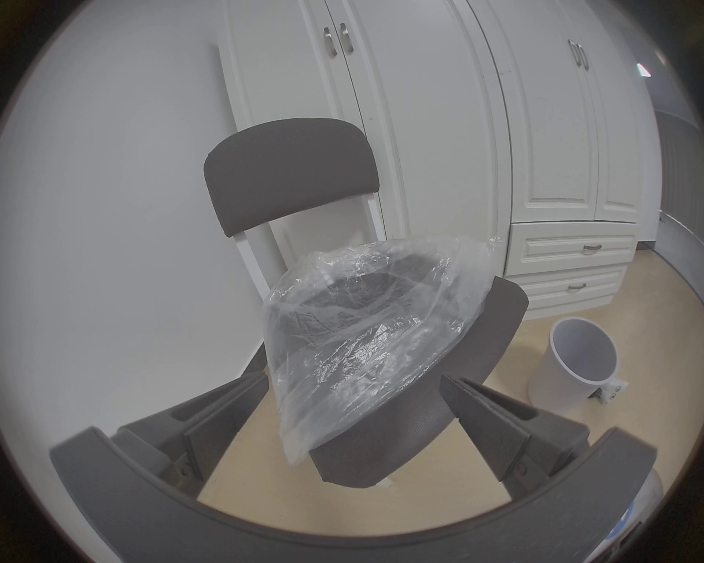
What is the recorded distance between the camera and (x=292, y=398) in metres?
0.147

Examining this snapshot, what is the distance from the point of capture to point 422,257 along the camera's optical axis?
31.0cm

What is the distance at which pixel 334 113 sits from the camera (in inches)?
16.08

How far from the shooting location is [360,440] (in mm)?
134

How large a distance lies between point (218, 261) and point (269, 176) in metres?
0.494

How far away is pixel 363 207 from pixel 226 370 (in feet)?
2.489

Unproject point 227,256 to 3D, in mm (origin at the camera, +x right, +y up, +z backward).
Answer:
(-505, 105, -682)

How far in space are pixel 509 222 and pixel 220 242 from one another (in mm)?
1018

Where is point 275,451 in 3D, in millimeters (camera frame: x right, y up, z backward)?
(-250, -547, -460)

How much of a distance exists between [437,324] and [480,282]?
0.102 metres

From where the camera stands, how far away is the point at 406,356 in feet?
0.531

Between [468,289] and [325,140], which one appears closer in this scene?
[468,289]

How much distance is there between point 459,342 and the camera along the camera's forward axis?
0.635 ft

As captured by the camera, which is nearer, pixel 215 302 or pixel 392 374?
pixel 392 374

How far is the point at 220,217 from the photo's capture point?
30.5cm

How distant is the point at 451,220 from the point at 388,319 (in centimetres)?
45.7

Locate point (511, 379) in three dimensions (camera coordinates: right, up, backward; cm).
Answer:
(53.4, -32.8, -47.4)

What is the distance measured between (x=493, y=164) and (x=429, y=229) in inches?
10.53

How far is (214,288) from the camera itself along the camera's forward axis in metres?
0.613

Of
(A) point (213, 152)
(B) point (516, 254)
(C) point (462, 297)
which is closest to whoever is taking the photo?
(C) point (462, 297)

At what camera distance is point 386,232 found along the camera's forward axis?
1.874ft

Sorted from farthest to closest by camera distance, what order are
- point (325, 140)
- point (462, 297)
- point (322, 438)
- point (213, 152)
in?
point (325, 140), point (213, 152), point (462, 297), point (322, 438)

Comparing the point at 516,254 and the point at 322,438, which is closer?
the point at 322,438
